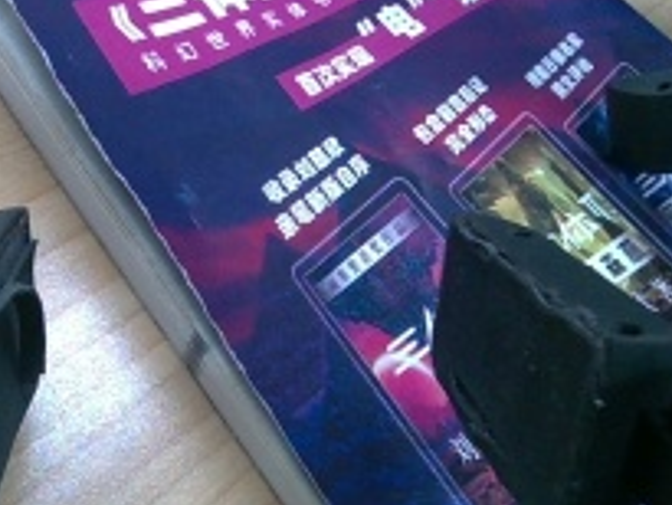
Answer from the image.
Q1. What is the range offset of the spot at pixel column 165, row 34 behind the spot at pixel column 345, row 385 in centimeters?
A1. approximately 2.4 cm

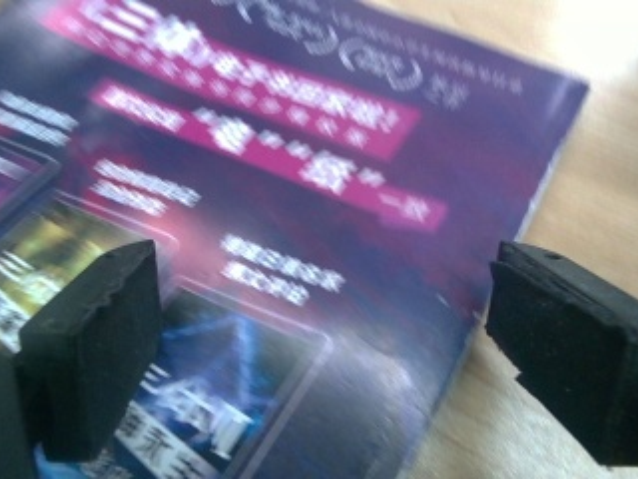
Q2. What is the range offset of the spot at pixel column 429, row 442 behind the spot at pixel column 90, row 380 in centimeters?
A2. approximately 4.0 cm

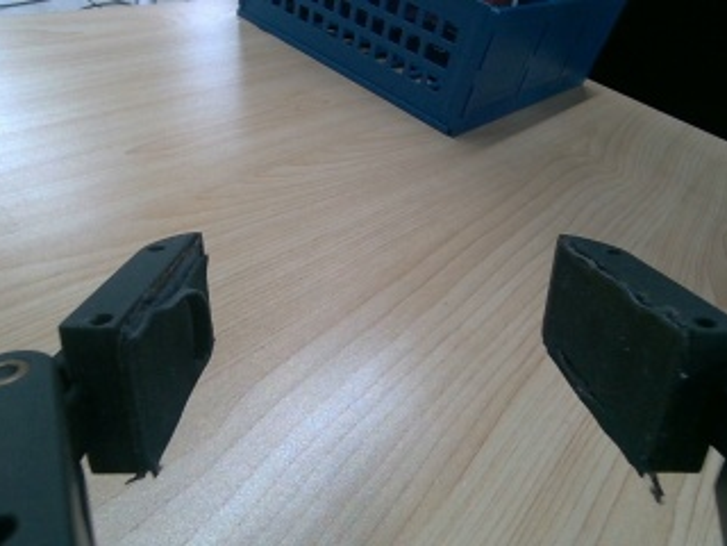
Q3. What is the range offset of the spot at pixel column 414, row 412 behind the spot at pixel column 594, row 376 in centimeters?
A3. approximately 9.7 cm

